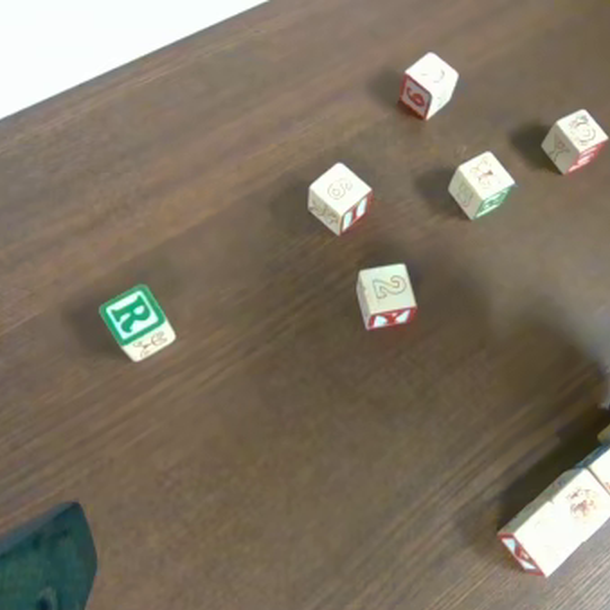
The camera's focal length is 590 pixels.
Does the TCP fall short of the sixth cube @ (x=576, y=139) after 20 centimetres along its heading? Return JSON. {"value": true}
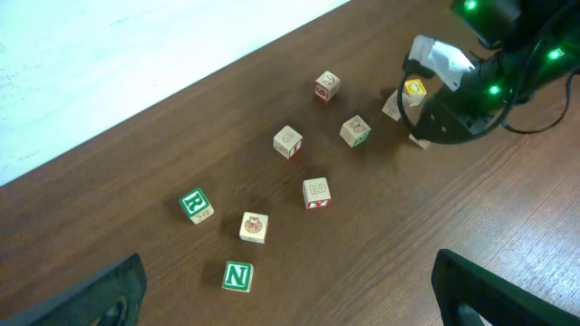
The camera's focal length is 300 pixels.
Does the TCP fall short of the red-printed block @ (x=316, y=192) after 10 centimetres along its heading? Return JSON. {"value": true}
